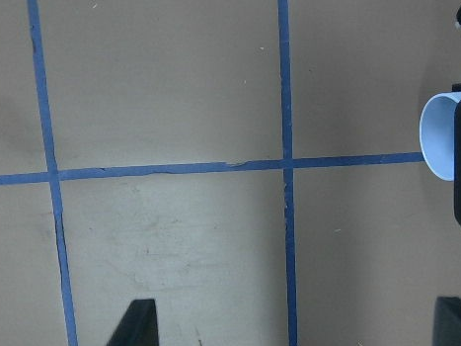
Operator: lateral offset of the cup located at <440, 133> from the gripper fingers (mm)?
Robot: Right 156 millimetres
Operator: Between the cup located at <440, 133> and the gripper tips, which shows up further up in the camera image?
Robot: The cup located at <440, 133>
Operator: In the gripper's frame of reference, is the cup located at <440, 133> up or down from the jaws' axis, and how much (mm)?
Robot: Up 38 millimetres
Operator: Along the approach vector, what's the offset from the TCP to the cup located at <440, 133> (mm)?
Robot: 308 millimetres
